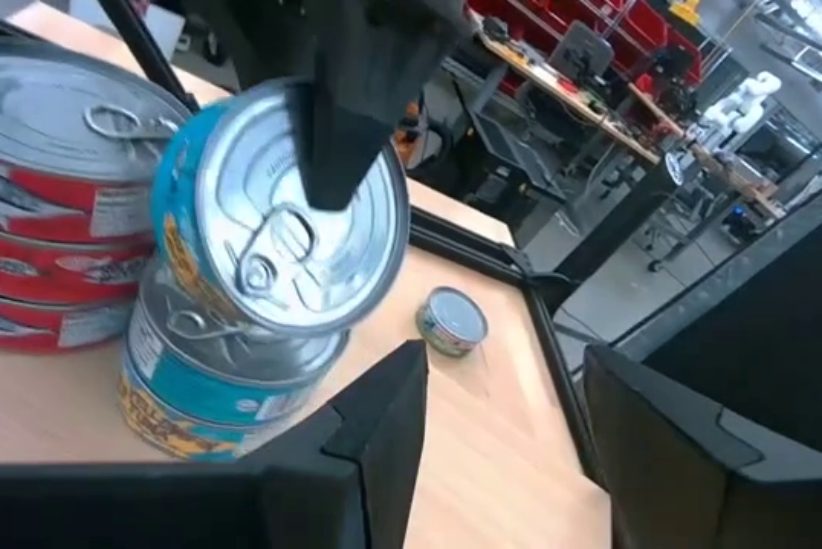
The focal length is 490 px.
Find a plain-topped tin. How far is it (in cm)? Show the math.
Pixel: (288, 265)
Opposite edges: (176, 137), (387, 289)
Size in pixels = sqrt((387 - 176)**2 + (289 - 137)**2) = 260 px
Actual size ~ 8.3 cm
Distance = focal length * actual size / size in pixels = 490 * 8.3 / 260 = 15.6 cm
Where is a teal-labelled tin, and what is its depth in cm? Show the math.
Pixel: (233, 373)
Opposite edges: (130, 322), (312, 391)
Size in pixels = sqrt((312 - 130)**2 + (391 - 322)**2) = 195 px
Actual size ~ 7.2 cm
Distance = focal length * actual size / size in pixels = 490 * 7.2 / 195 = 18.1 cm
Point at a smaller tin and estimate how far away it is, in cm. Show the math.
Pixel: (449, 318)
Opposite edges: (428, 300), (474, 346)
Size in pixels = sqrt((474 - 428)**2 + (346 - 300)**2) = 65 px
Actual size ~ 7.7 cm
Distance = focal length * actual size / size in pixels = 490 * 7.7 / 65 = 58.0 cm
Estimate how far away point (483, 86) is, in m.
3.054
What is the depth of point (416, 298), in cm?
62.6
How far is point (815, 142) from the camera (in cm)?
397.1
